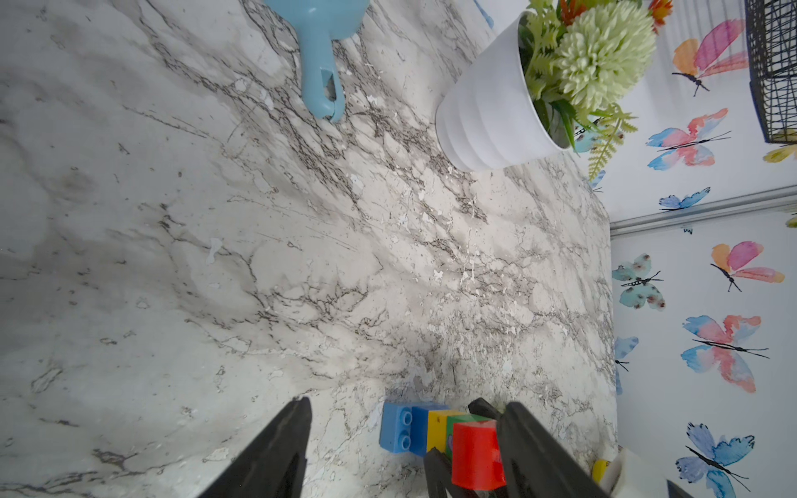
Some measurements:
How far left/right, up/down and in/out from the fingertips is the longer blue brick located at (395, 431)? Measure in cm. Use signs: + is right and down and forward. -0.5, 12.9, 7.6
